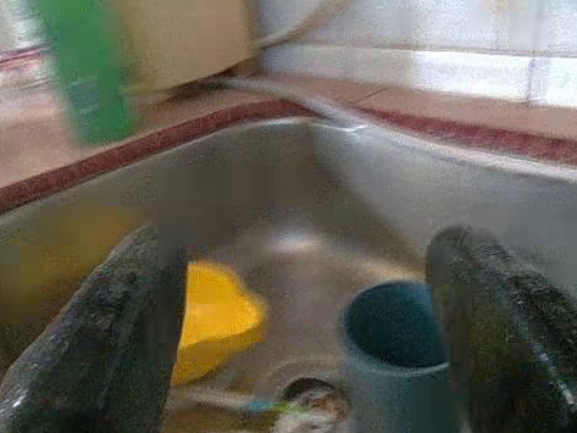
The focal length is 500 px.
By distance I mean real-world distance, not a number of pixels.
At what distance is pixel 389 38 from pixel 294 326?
0.275 m

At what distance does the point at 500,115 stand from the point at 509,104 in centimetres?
2.5

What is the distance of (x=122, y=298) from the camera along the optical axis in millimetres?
70

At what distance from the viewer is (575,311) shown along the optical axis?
0.072 metres

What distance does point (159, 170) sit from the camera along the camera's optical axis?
432 mm

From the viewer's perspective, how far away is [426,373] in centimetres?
24.8

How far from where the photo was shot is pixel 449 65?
42.4 cm

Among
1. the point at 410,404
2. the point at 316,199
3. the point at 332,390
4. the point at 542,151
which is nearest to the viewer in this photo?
the point at 410,404

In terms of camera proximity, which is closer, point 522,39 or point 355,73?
point 522,39

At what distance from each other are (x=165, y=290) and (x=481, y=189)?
30.1cm

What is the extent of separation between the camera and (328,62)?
51.8 centimetres

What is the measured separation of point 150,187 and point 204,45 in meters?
0.175

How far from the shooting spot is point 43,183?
37.3 cm

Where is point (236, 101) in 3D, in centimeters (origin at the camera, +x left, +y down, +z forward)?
(5.3, -11.4, 49.0)

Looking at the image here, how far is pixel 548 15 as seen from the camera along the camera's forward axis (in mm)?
355

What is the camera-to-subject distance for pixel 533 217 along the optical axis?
1.050 ft

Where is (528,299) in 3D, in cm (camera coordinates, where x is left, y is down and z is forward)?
(-3.5, 1.2, 7.2)

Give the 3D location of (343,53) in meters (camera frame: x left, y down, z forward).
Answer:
(-0.055, -0.166, 0.500)

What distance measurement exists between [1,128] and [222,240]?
0.278 meters

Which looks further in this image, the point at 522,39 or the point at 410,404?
the point at 522,39

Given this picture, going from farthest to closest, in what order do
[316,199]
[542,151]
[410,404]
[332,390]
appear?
[316,199]
[332,390]
[542,151]
[410,404]

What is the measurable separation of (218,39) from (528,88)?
0.308 metres
